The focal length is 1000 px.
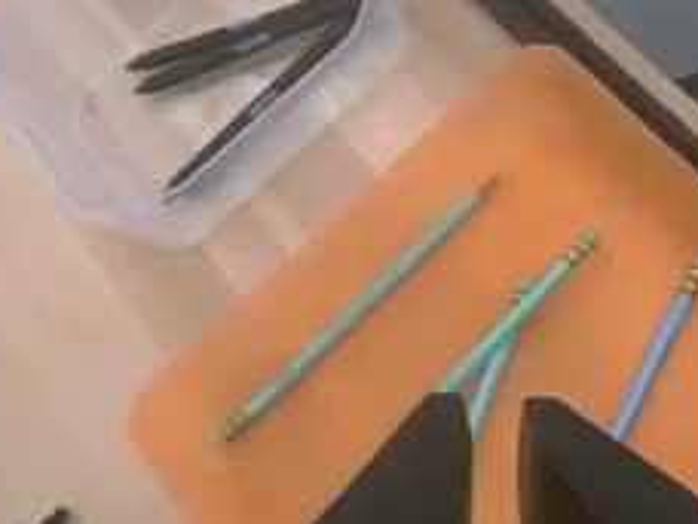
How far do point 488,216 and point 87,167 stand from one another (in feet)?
0.755

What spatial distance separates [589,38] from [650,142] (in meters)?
0.084

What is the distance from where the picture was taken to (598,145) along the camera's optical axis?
45.2cm

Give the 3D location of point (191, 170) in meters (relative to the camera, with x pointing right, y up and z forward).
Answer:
(-0.083, 0.049, 0.535)

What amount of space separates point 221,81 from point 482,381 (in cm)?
22.2

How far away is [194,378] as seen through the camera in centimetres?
50.3

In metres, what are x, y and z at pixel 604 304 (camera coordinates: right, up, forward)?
(0.118, -0.020, 0.451)

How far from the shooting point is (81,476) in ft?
1.665

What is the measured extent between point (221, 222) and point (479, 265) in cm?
14.0

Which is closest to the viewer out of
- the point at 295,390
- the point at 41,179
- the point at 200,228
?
the point at 295,390

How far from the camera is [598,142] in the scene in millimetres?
450

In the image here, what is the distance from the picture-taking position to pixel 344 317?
1.586ft

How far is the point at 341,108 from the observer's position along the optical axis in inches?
20.58

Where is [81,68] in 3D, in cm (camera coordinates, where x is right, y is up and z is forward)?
(-15.3, 11.1, 58.1)

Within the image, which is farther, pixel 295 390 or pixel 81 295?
pixel 81 295

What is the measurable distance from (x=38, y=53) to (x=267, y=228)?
0.630ft

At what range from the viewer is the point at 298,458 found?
0.475m

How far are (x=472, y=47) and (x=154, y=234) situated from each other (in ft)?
0.635

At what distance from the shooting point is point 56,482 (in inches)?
20.12

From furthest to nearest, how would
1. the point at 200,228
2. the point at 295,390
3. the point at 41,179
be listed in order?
the point at 41,179, the point at 200,228, the point at 295,390

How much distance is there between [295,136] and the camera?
526mm

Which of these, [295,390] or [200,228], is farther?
[200,228]
